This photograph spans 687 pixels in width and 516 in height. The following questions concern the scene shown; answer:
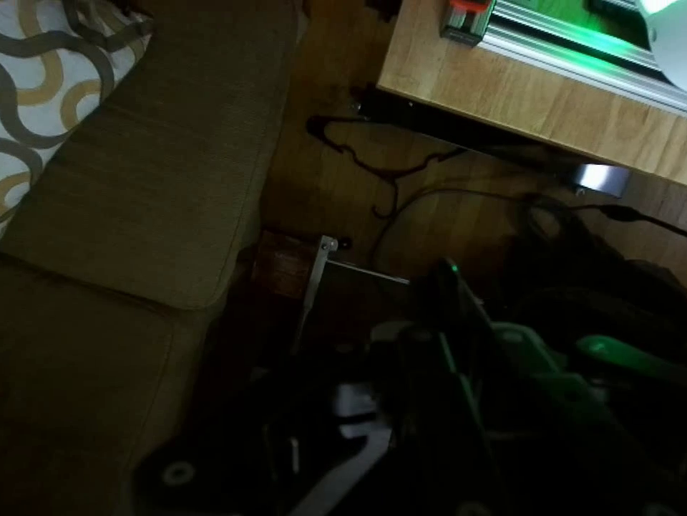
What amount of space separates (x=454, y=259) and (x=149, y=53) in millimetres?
861

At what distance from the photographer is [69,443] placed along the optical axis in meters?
0.937

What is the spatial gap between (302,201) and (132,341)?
0.580 meters

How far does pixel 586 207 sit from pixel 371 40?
66.0cm

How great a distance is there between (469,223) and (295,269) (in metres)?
0.454

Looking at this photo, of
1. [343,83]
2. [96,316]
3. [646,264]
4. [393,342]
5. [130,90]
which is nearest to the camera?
[393,342]

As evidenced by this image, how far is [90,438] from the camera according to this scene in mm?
935

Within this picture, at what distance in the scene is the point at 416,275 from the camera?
1.354 meters

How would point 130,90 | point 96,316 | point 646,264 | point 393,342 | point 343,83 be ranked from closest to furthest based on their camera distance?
1. point 393,342
2. point 130,90
3. point 96,316
4. point 646,264
5. point 343,83

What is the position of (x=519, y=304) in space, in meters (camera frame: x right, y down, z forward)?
(0.372, 0.099, 1.114)

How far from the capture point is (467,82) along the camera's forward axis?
548 millimetres

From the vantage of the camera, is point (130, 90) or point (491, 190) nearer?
point (130, 90)

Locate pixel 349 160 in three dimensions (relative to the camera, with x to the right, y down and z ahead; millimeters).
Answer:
(15, -241, 1307)

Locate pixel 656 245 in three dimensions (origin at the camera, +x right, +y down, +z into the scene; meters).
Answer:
(0.783, -0.031, 1.321)

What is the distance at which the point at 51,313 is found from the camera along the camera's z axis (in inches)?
34.80

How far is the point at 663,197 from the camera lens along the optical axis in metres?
1.294

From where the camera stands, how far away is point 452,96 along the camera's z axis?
0.552 metres

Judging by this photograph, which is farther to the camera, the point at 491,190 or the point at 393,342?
the point at 491,190

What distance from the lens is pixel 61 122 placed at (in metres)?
0.738

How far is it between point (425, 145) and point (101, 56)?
77.9cm

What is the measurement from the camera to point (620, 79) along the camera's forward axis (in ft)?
1.702

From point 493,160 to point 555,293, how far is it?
373mm

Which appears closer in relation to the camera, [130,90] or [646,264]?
[130,90]
